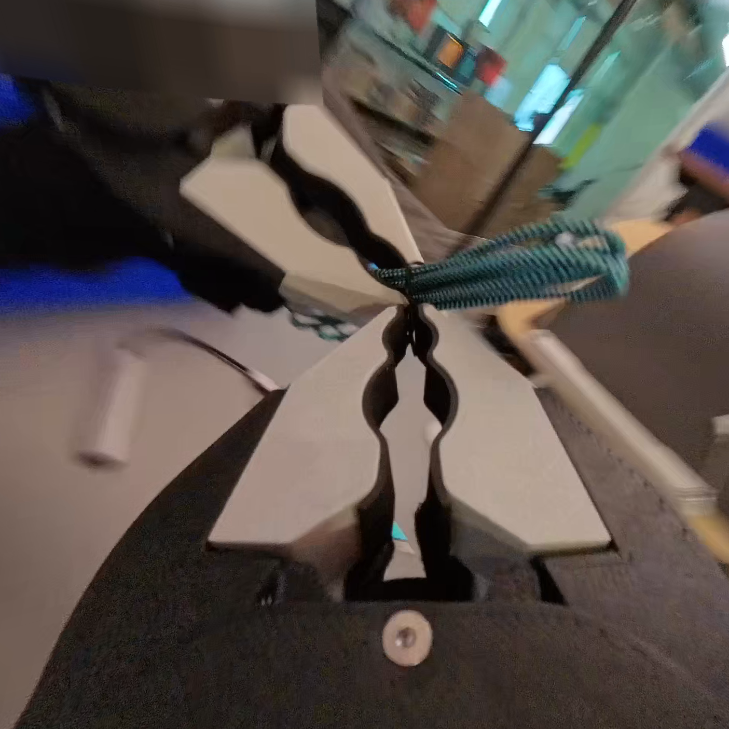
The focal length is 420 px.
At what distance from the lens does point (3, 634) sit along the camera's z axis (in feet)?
0.825

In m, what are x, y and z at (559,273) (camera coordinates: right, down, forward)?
(0.049, -0.023, 0.098)

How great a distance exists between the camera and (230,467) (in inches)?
3.12

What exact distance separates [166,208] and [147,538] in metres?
0.099

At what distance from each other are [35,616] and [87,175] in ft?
0.806

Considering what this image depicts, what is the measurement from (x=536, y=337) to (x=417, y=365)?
0.211 meters

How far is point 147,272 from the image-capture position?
43.5 centimetres

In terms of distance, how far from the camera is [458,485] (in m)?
0.072

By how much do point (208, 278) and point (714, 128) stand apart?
1.798m

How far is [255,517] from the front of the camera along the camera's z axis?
70mm

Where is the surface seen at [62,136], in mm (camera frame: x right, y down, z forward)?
(-84, -65, 127)

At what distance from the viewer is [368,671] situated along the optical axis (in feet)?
0.158

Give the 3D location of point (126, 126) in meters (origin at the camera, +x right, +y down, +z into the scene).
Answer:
(-0.067, -0.069, 0.127)

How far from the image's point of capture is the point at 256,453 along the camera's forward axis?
82mm

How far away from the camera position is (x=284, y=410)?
91 mm

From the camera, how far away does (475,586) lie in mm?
324
